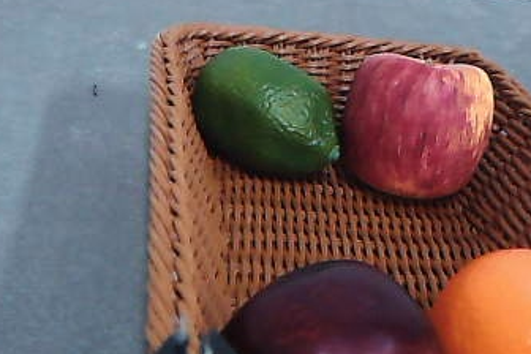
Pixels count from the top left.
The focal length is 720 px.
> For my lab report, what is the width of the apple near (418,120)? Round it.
7 centimetres
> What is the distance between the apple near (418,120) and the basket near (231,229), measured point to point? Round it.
10 centimetres
